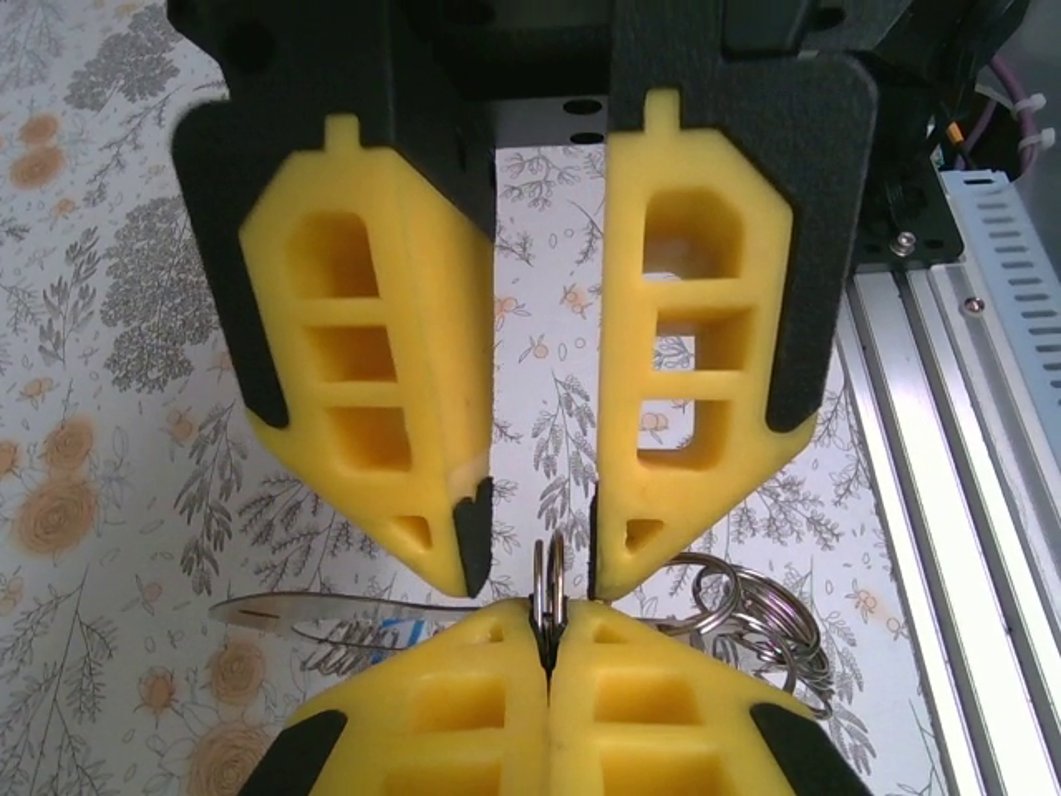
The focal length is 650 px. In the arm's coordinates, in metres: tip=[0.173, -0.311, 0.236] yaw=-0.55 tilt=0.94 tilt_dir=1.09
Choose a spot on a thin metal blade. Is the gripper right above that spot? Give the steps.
Thin metal blade: at (315, 609)
Spot straight below the gripper: (596, 703)
Error right in the picture ~ -0.136 m
Error up in the picture ~ 0.043 m
Picture right, in the arm's axes = (cos(yaw), sin(yaw)) = (cos(-0.55), sin(-0.55)) = (0.853, -0.523)
Picture up, in the arm's axes = (-sin(yaw), cos(yaw)) = (0.523, 0.853)
Move = error right * picture right + error up * picture up = -0.136 * (0.853, -0.523) + 0.043 * (0.523, 0.853) = (-0.094, 0.108) m
Target = tip + move = (0.173, -0.311) + (-0.094, 0.108) = (0.079, -0.203) m
Distance to move = sqrt((-0.094)**2 + 0.108**2) = 0.143 m
Lined up (within 0.02 m)? 0.143 >= 0.02, so no
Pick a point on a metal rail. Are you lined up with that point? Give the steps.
Metal rail: at (978, 498)
Spot straight below the gripper: (596, 703)
Error right in the picture ~ 0.192 m
Error up in the picture ~ 0.088 m
Picture right, in the arm's axes = (cos(yaw), sin(yaw)) = (cos(-0.55), sin(-0.55)) = (0.853, -0.523)
Picture up, in the arm's axes = (-sin(yaw), cos(yaw)) = (0.523, 0.853)
Move = error right * picture right + error up * picture up = 0.192 * (0.853, -0.523) + 0.088 * (0.523, 0.853) = (0.210, -0.025) m
Target = tip + move = (0.173, -0.311) + (0.210, -0.025) = (0.383, -0.336) m
Distance to move = sqrt(0.210**2 + (-0.025)**2) = 0.211 m
Lined up (within 0.02 m)? 0.211 >= 0.02, so no
